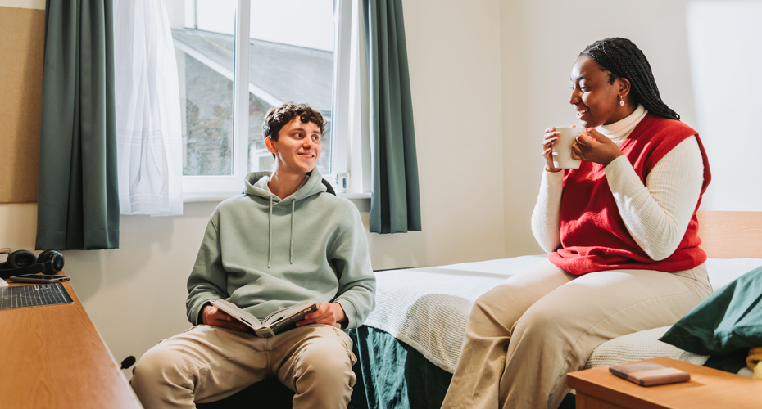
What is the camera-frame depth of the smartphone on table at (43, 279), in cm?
149.4
